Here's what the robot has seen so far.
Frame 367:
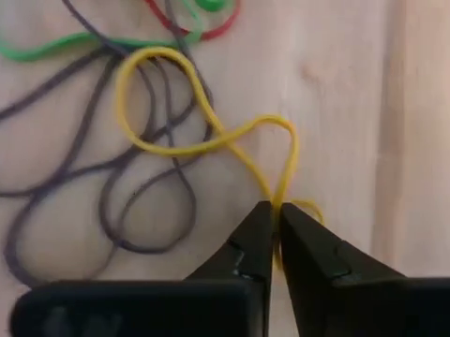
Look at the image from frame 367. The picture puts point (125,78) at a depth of 0.11 metres.
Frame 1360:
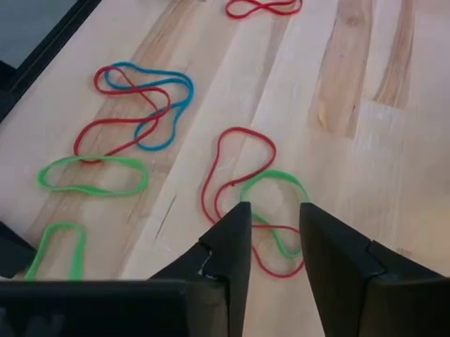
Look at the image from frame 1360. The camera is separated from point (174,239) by 0.21 metres.
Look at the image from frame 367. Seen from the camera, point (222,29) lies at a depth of 0.12 metres.
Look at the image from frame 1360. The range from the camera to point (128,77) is 0.27 metres.
